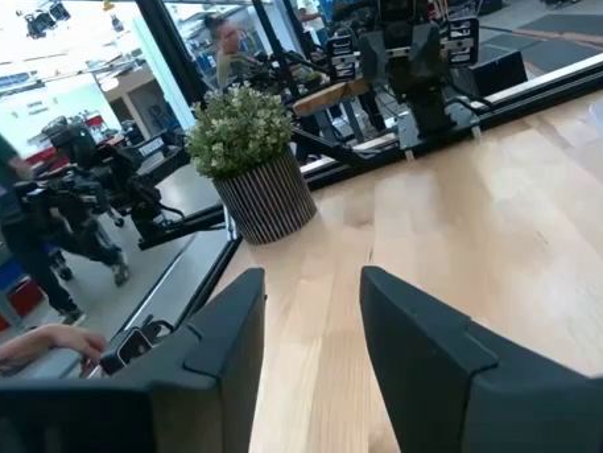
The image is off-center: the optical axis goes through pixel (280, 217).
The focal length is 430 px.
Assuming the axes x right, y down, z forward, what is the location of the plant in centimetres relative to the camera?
[-5.2, -10.9, 57.6]
